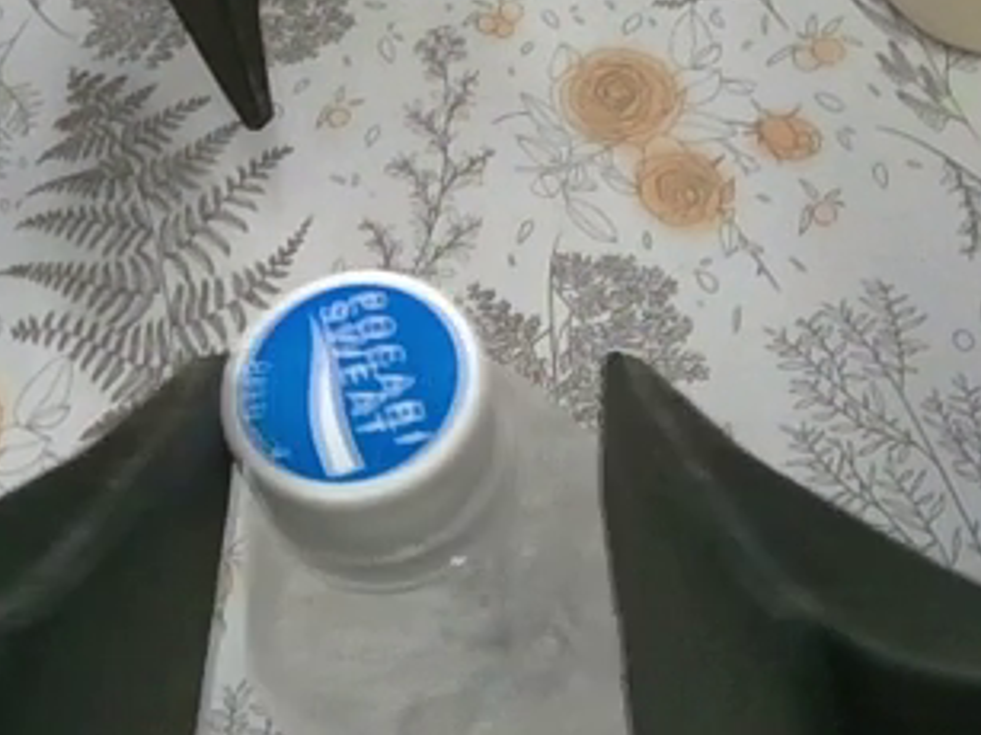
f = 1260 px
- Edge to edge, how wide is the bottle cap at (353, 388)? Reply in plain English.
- Side to side, the width of the bottle cap at (353, 388) is about 2.6 centimeters.
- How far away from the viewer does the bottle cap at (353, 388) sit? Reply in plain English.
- The camera sees the bottle cap at (353, 388) at a depth of 13.1 centimeters.
